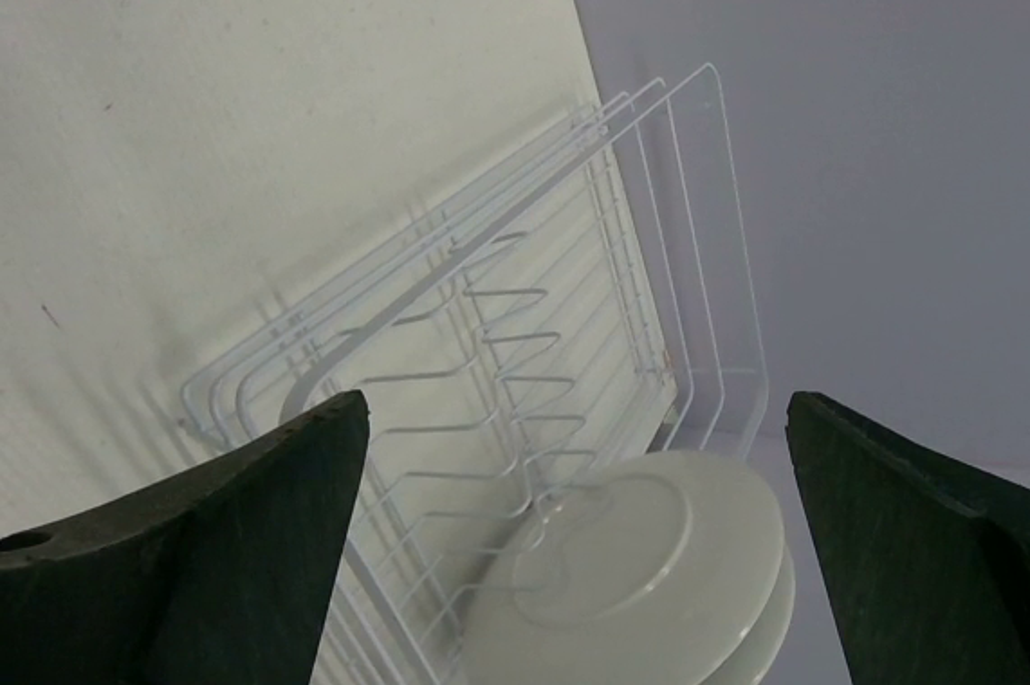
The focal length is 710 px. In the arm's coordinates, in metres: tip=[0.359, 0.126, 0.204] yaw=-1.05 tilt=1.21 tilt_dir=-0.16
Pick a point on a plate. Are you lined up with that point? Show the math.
Plate: at (623, 593)
Where the gripper would land if lowered straight down: (73, 358)
Error right in the image ≈ 0.176 m
Error up in the image ≈ -0.126 m
Image right, in the arm's axes = (cos(yaw), sin(yaw)) = (cos(-1.05), sin(-1.05)) = (0.498, -0.867)
Image up, in the arm's axes = (-sin(yaw), cos(yaw)) = (0.867, 0.498)
Move = error right * image right + error up * image up = 0.176 * (0.498, -0.867) + (-0.126) * (0.867, 0.498) = (-0.022, -0.215) m
Target = tip + move = (0.359, 0.126) + (-0.022, -0.215) = (0.337, -0.089) m
Length of the move = sqrt((-0.022)^2 + (-0.215)^2) = 0.216 m
Lined up (within 0.02 m)? 0.216 >= 0.02, so no
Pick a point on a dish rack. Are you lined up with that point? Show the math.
Dish rack: at (527, 347)
Where the gripper would land if lowered straight down: (73, 358)
Error right in the image ≈ 0.287 m
Error up in the image ≈ -0.020 m
Image right, in the arm's axes = (cos(yaw), sin(yaw)) = (cos(-1.05), sin(-1.05)) = (0.498, -0.867)
Image up, in the arm's axes = (-sin(yaw), cos(yaw)) = (0.867, 0.498)
Move = error right * image right + error up * image up = 0.287 * (0.498, -0.867) + (-0.020) * (0.867, 0.498) = (0.126, -0.259) m
Target = tip + move = (0.359, 0.126) + (0.126, -0.259) = (0.485, -0.133) m
Length of the move = sqrt(0.126^2 + (-0.259)^2) = 0.288 m
Lined up (within 0.02 m)? 0.288 >= 0.02, so no
